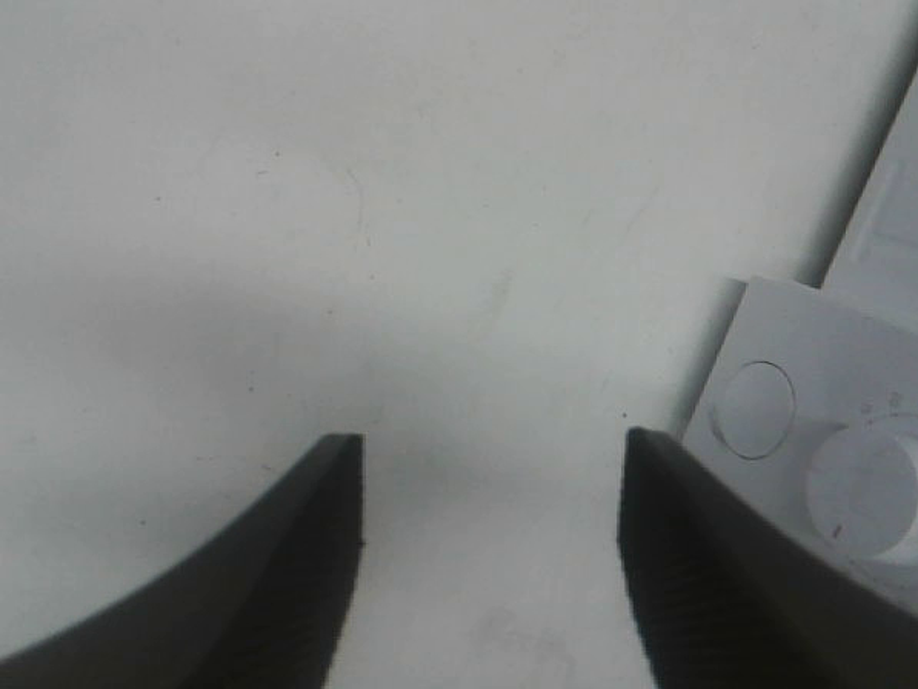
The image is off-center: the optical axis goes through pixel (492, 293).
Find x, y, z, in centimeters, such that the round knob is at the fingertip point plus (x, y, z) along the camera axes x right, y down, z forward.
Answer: [10.7, 2.5, 9.3]
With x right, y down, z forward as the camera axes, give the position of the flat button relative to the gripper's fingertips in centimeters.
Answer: [9.8, 1.3, 16.5]
